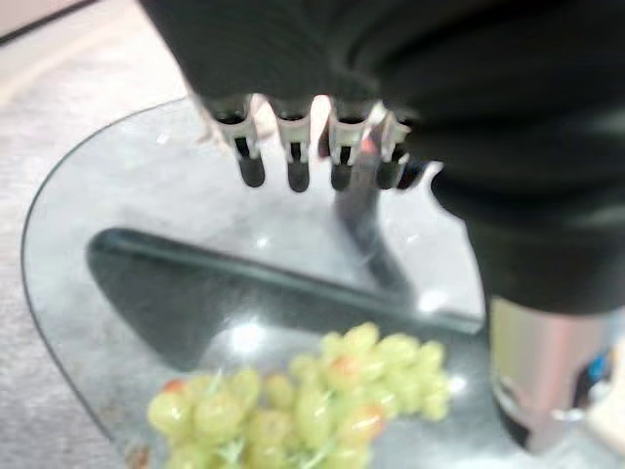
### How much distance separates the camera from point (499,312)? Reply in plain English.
Point (499,312) appears at a camera distance of 9.5cm.

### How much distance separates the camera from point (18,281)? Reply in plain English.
Point (18,281) appears at a camera distance of 26.4cm.

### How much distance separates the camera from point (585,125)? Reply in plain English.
Point (585,125) appears at a camera distance of 4.4cm.

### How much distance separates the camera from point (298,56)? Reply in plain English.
Point (298,56) appears at a camera distance of 6.6cm.

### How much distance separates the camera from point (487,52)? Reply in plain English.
Point (487,52) appears at a camera distance of 4.3cm.

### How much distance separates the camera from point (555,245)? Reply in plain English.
Point (555,245) appears at a camera distance of 6.1cm.

